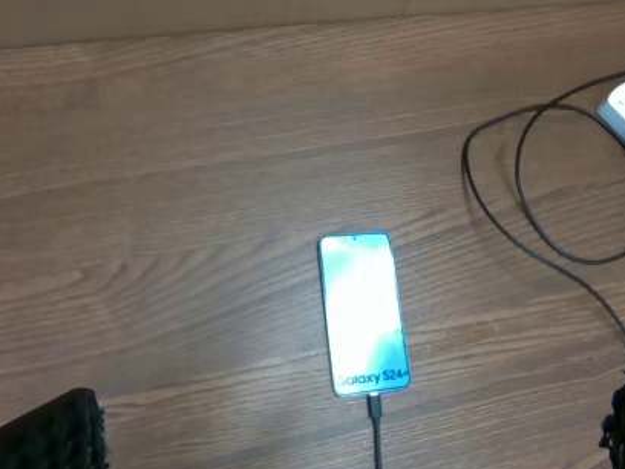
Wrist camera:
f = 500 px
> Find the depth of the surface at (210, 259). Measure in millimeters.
about 499 millimeters
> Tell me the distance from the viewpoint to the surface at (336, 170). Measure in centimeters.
about 54.3 centimeters
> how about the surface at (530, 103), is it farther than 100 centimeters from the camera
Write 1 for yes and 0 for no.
0
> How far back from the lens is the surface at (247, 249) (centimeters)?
about 50.6 centimeters
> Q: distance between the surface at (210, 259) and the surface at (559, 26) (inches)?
about 21.4 inches
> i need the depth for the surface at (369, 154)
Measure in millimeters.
about 555 millimeters
